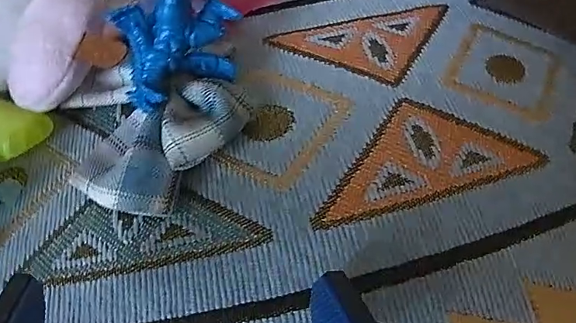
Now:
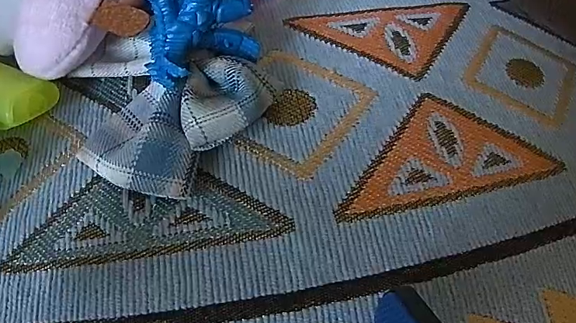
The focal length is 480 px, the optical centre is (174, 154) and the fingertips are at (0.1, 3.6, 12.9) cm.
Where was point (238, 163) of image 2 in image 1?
[219, 179]
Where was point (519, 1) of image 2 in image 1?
out of view
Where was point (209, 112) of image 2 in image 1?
[187, 133]
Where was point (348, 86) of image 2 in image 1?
[326, 97]
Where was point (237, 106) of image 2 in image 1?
[213, 125]
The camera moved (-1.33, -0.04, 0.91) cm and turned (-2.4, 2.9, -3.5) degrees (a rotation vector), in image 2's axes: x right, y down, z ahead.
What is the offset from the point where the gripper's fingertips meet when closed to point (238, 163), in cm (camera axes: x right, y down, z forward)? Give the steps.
In image 1: (219, 179)
Lens distortion: small
Without the rotation = (219, 179) rotated by (2.4, -2.9, 3.5) degrees = (194, 161)
Disparity in x = 194 − 238 = -44 px
Pixels from centre = 194 − 174 = 20 px
Depth = (focal length × move right − pixels from centre × move ahead) ÷ disparity = (480 × (-1.33) − 20 × 0.91) ÷ (-44) = (-638.4 − 18.2) ÷ (-44) = -656.6 ÷ (-44) = 14.9 cm
Right of the camera = (x − centre x) × depth ÷ focal length = (238 − 174) × 14.9 ÷ 480 = 2.0 cm
Down from the camera = (y − centre y) × depth ÷ focal length = (163 − 154) × 14.9 ÷ 480 = 0.3 cm
From the fingertips = (right, down, depth) − fingertips = (2.0, 0.3, 14.9) − (0.1, 3.6, 12.9) = (1.9, -3.3, 2.0) cm
Between the fingers? no
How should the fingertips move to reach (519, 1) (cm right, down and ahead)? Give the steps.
In image 1: out of view, so can't triangulate
Depth by eye ≈ 13.8 cm
Right of the camera ≈ 12.9 cm
Down from the camera ≈ -5.7 cm
From the fingertips = (right, down, depth) − fingertips = (12.9, -5.7, 13.8) − (0.1, 3.6, 12.9) = (12.8, -9.3, 0.9) cm
Between the fingers? no
